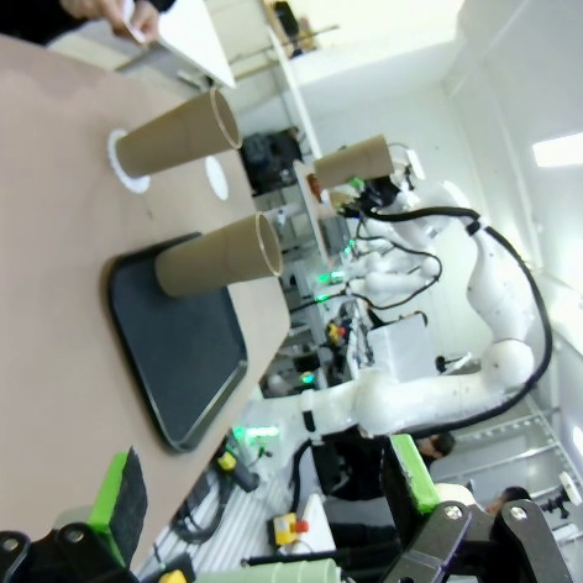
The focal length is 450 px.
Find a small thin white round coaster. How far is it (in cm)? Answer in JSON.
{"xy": [136, 184], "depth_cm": 62.4}
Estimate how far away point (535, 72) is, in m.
2.50
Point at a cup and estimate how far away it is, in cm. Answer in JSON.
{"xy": [240, 252], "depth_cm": 55.6}
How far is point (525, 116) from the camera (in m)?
2.92
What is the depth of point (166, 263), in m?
0.60
